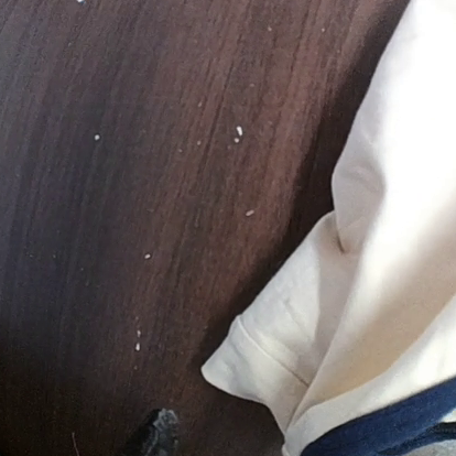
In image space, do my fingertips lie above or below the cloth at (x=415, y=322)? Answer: below
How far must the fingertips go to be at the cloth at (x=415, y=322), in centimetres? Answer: 5.5
